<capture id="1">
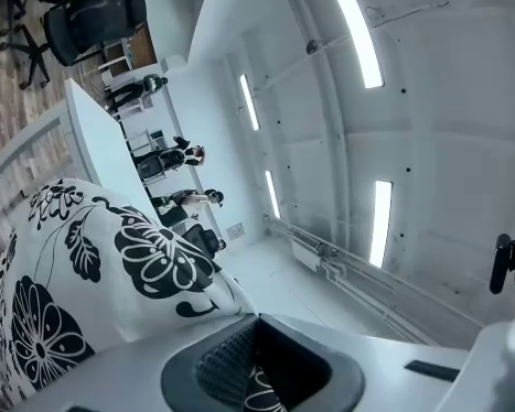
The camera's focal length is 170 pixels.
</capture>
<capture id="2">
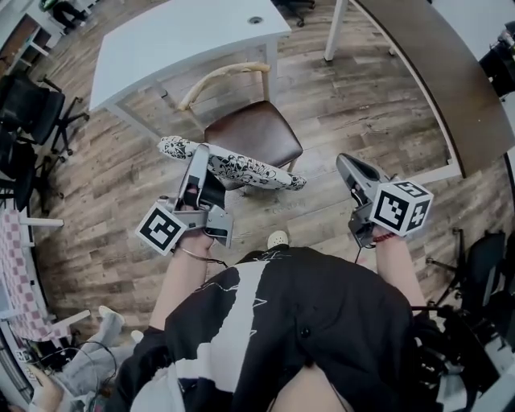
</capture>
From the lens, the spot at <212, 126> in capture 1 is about 3.96 m away.
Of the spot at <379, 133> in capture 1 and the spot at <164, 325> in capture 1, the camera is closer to the spot at <164, 325> in capture 1.
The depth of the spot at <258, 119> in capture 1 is 3.98 m.
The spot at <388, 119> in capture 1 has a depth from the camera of 1.84 m.
